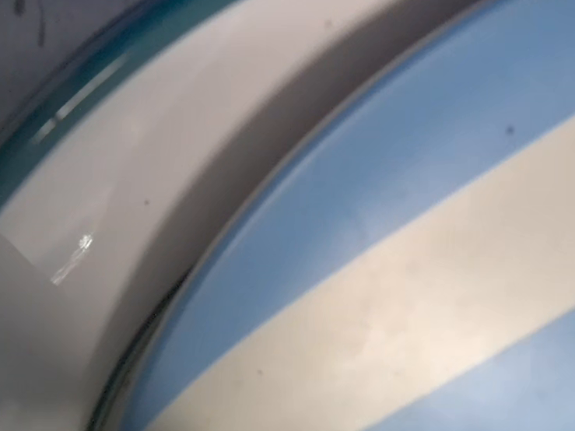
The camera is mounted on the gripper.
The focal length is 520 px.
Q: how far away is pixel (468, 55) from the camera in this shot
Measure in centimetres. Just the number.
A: 7.4
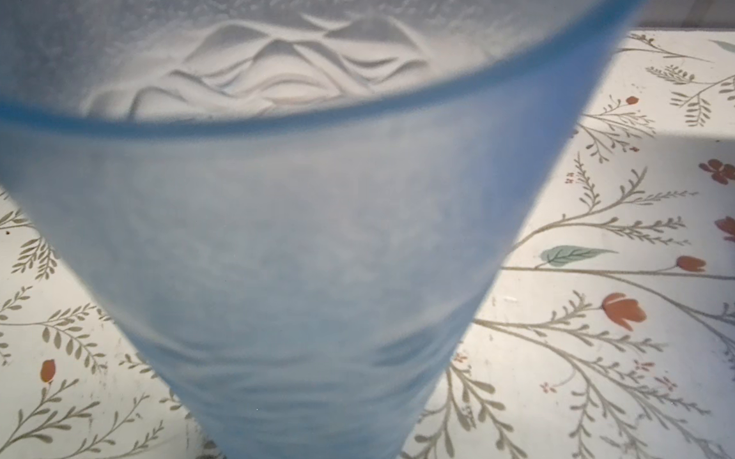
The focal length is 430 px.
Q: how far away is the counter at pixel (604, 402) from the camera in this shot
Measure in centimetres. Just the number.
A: 16.5
